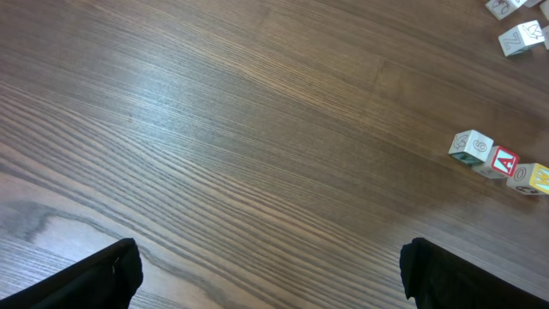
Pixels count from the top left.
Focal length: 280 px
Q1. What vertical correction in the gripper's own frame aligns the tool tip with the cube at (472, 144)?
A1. down 61mm

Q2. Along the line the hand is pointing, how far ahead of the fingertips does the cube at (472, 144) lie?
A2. around 230mm

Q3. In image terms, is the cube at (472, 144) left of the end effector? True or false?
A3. false

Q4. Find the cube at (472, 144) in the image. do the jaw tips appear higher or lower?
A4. lower

